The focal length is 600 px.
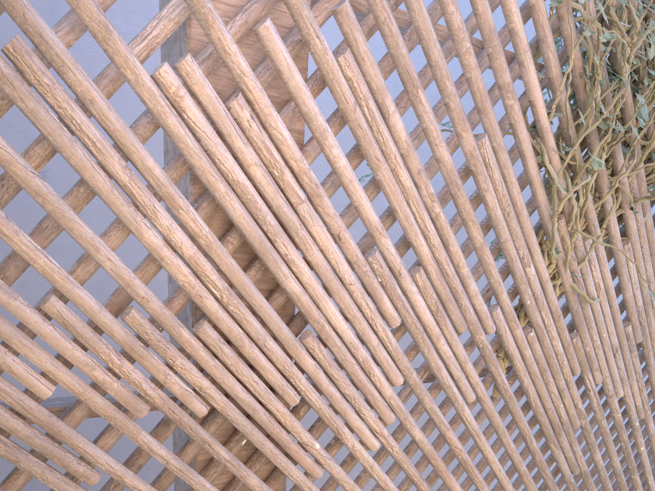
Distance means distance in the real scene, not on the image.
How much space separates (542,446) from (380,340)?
0.98m

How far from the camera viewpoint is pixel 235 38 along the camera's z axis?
1272mm

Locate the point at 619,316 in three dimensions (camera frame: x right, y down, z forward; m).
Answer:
(0.98, 0.22, 2.05)

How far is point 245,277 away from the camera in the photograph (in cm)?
124

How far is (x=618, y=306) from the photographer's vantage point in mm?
2045

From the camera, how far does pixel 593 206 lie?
1865 mm

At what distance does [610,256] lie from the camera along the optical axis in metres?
2.07

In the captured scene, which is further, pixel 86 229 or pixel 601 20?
pixel 601 20

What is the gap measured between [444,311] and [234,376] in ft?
1.88

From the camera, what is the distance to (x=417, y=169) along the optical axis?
4.81 feet

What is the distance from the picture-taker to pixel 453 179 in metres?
1.53

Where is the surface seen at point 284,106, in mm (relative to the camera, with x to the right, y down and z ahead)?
(-82, -244, 1352)

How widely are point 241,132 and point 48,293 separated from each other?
442 millimetres

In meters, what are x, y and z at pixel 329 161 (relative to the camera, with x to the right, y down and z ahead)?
(0.00, -0.15, 1.35)

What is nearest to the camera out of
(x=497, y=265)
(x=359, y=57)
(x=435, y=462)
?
(x=359, y=57)

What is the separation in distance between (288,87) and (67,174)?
1.53m

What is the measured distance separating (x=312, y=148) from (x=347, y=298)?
0.30 metres

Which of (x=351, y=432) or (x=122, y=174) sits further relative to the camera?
(x=351, y=432)

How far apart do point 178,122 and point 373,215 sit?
444mm

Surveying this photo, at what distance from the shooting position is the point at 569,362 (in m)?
1.94

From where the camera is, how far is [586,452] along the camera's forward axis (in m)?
2.20

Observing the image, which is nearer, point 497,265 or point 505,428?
point 505,428

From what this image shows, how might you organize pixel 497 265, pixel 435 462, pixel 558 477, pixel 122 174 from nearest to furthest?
1. pixel 122 174
2. pixel 435 462
3. pixel 497 265
4. pixel 558 477
